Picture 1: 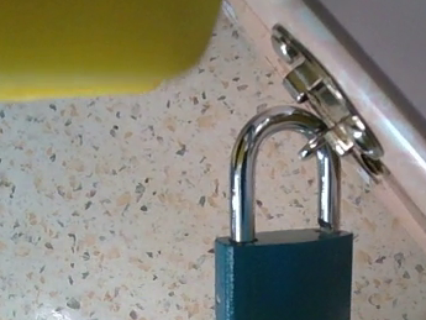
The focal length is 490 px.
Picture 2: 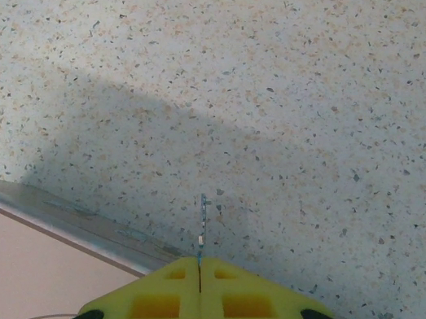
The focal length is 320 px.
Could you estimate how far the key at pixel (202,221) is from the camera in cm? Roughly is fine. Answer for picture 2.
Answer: 18 centimeters
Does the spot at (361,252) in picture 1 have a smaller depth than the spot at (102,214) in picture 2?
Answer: yes
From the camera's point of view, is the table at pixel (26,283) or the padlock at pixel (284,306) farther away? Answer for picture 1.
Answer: the table
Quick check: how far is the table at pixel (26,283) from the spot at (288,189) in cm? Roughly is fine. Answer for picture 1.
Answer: 9 centimeters
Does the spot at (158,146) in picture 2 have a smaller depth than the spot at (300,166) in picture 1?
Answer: no
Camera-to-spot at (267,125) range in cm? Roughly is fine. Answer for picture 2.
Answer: 19 centimeters
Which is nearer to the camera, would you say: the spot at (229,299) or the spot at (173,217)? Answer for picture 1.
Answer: the spot at (229,299)
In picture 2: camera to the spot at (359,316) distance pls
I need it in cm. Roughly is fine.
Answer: 17 centimeters
